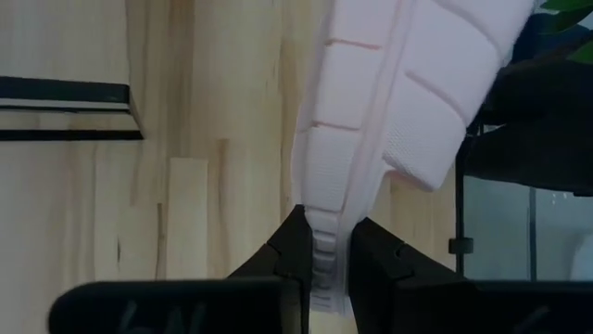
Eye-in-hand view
Can you tell me which is farther away, the point at (418, 44) or the point at (266, 223)? Answer in JSON.
=> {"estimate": "point at (266, 223)"}
How far away does the point at (245, 116) sit from the point where this was shot (millimetres)? Roughly is fine. Answer in JSON.
=> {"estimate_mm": 379}
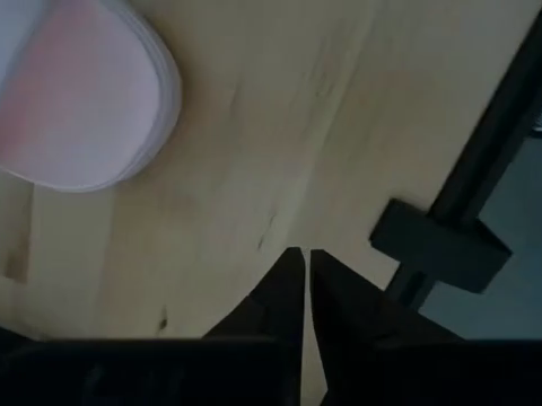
Can you tell me which is farther away, the point at (368, 177) or the point at (110, 51)? Answer in JSON.
=> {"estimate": "point at (368, 177)"}
How far away does the point at (394, 303) sit from the point where this was shot (millimetres)? Roughly is fine. Answer in JSON.
=> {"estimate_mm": 71}
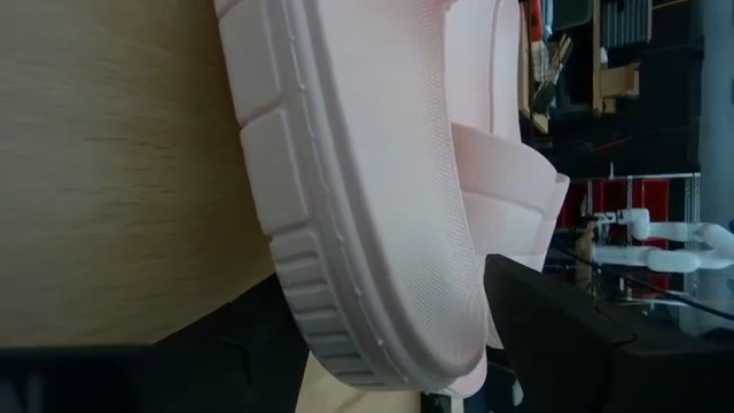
Can you tell me which is farther away, the point at (594, 153) or the point at (568, 332)? Answer in JSON.
=> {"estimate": "point at (594, 153)"}
How far away does the point at (318, 115) sit from the point where this was shot (millimetres)? Roughly is fine. Answer in JSON.
=> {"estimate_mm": 65}
